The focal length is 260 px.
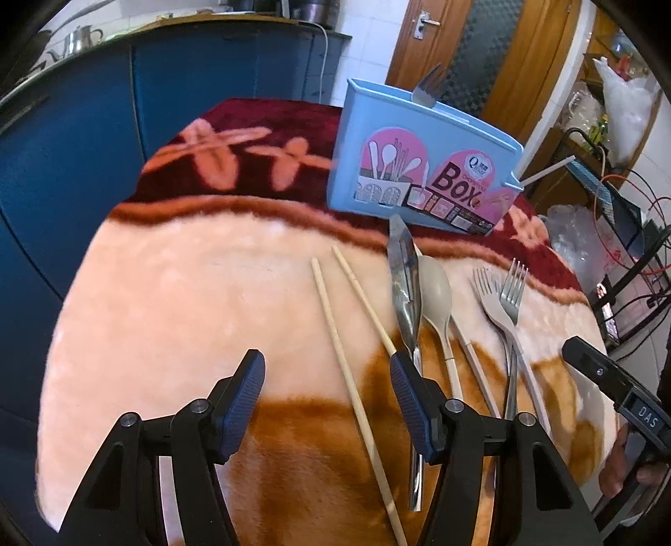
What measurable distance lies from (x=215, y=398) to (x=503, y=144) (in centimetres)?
24.8

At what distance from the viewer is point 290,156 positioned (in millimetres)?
252

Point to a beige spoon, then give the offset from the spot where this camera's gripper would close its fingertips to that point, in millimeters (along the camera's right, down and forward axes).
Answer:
[437, 294], offset (72, -30, 31)

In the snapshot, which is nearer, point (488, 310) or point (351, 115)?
point (351, 115)

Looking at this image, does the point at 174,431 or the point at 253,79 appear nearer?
the point at 174,431

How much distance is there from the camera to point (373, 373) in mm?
138

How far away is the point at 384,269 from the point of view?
182 mm

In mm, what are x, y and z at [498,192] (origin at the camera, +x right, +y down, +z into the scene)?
(158, -89, 194)

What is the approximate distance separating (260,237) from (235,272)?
0.115ft

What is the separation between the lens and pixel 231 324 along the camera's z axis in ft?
0.454

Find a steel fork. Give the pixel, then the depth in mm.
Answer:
(513, 294), 196 mm

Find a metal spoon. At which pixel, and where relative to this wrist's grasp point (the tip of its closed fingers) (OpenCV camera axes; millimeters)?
(406,290), offset (50, -33, 32)

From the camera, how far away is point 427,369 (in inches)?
5.68

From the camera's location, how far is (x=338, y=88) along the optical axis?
1.208 m

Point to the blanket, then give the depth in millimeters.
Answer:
(189, 294), 142 millimeters

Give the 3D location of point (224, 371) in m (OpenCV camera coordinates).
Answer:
(-0.055, 0.044, 0.123)

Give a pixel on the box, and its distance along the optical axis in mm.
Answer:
[420,168], 178 mm

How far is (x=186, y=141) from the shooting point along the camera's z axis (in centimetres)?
24.5

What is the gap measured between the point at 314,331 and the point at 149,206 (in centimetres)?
17.9

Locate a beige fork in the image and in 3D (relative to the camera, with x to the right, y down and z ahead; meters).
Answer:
(489,305), at (0.129, 0.014, 0.181)

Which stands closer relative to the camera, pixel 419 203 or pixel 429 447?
pixel 429 447

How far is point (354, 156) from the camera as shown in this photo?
0.176m
